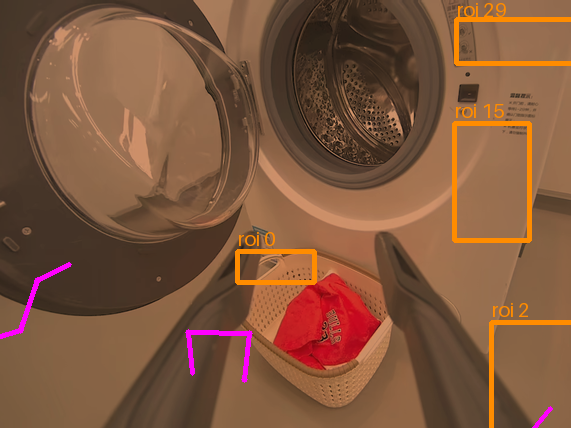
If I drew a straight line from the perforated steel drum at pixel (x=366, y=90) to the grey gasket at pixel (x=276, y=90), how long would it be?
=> Roughly 34.7 centimeters in a straight line.
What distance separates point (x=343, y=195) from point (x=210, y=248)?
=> 24.9 centimeters
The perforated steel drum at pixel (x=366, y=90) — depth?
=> Close to 76.8 centimeters.
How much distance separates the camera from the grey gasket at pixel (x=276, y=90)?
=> Maybe 52.5 centimeters.
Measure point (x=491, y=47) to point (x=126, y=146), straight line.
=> 40.5 centimeters or so.
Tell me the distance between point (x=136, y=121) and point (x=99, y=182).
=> Just about 8.0 centimeters.
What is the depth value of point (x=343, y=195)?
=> 53.0 centimeters, roughly.
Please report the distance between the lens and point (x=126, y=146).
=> 33.8 centimeters from the camera.
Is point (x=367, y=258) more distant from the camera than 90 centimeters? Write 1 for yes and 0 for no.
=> 0
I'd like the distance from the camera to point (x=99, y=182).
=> Approximately 32.6 centimeters.
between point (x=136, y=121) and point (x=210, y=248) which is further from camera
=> Point (x=210, y=248) lies farther out.
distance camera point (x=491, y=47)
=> I'd say 29.9 centimeters.
